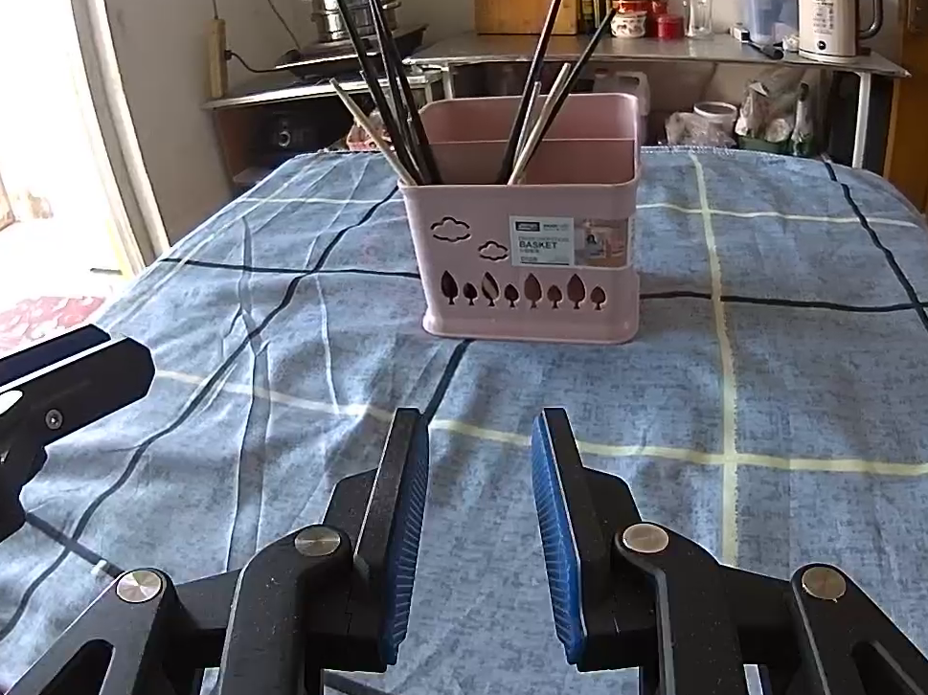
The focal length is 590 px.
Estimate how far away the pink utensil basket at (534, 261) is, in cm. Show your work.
Actual size ≈ 13.8 cm
Edge pixels: (408, 218), (632, 218)
Size in pixels = 632 − 408 = 224 px
Distance = focal length × actual size ÷ size in pixels = 590 × 13.8 ÷ 224 = 36.3 cm
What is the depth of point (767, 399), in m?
0.30
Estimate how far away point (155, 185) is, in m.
1.44
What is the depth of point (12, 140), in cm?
276.7
